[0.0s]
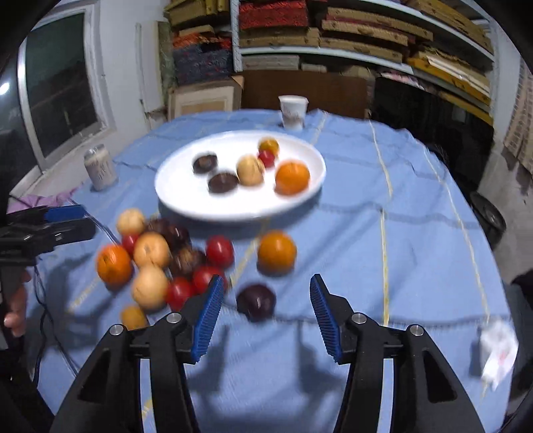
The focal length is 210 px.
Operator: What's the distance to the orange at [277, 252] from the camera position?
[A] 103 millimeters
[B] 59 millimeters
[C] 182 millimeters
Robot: C
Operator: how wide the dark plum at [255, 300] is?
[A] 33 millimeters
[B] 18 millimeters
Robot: A
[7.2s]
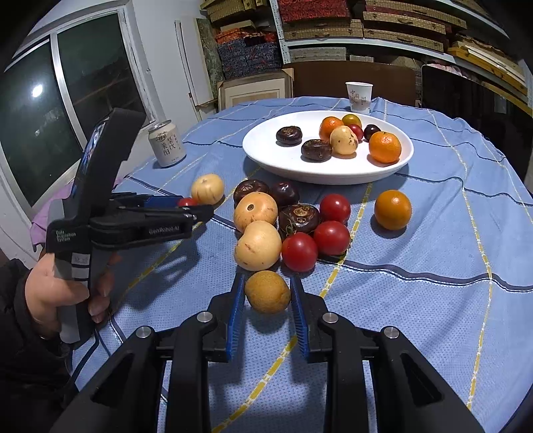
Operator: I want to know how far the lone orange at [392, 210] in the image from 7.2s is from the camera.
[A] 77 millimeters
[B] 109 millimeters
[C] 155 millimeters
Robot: C
